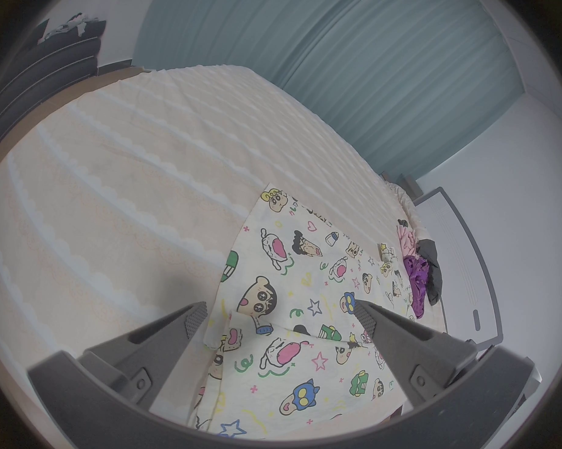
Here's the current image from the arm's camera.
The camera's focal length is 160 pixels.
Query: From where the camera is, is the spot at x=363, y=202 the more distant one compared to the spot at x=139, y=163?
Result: Yes
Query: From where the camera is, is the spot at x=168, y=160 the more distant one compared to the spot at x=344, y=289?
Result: No
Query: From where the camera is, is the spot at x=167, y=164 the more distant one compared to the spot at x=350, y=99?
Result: No
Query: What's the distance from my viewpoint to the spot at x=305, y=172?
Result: Roughly 0.377 meters from the viewpoint.
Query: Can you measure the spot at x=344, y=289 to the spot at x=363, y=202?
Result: They're about 0.398 meters apart.
